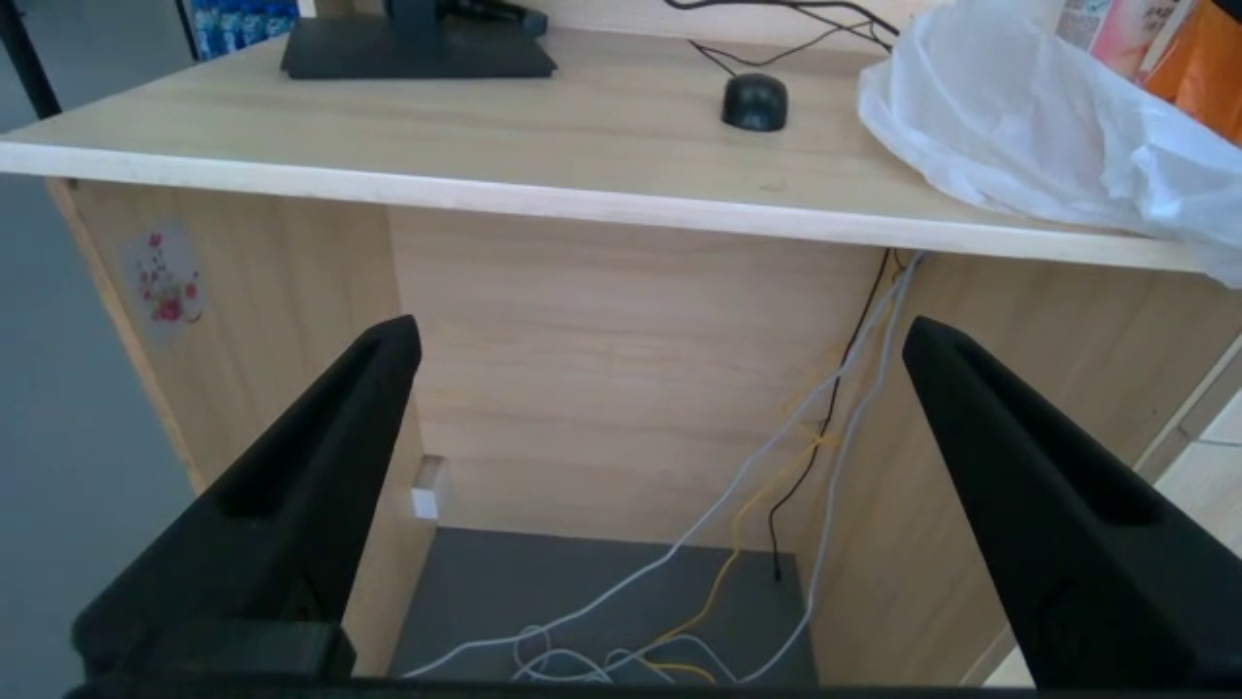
[request] Determine the vector, in mm, from the camera's origin to the black mouse, with components along x right, y down, z forward.
[reply] (113, -212, 499)
